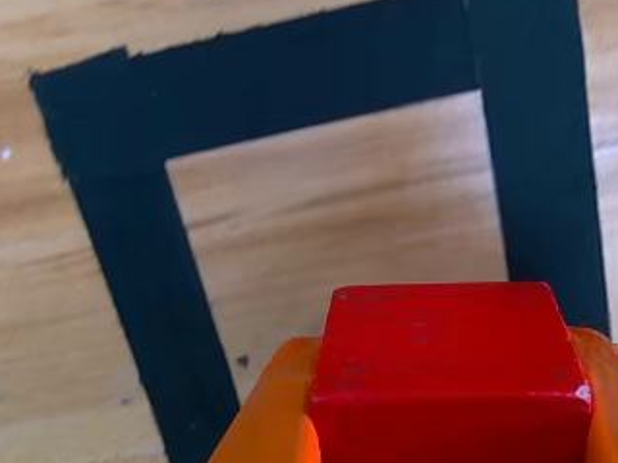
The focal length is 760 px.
**Question:** please estimate depth for the red cube at (x=452, y=400)
**Answer:** Approx. 4.1 inches

**Question:** Checking: how far is the black-tape rectangular block at (x=340, y=70) from my camera right now?
**Answer:** Approx. 5.8 inches

**Question:** Need depth of the point at (x=51, y=402) from the camera.
**Answer:** Approx. 6.7 inches

**Question:** Tell me the distance from the viewpoint to the point at (x=244, y=49).
**Answer:** Approx. 5.8 inches

**Question:** How far is the point at (x=348, y=234) from where the picture was taken?
**Answer:** Approx. 6.1 inches

**Question:** Looking at this photo, what's the depth of the point at (x=298, y=251)?
**Answer:** Approx. 6.2 inches

**Question:** What's the distance from my viewpoint to the point at (x=167, y=170)?
**Answer:** Approx. 6.1 inches

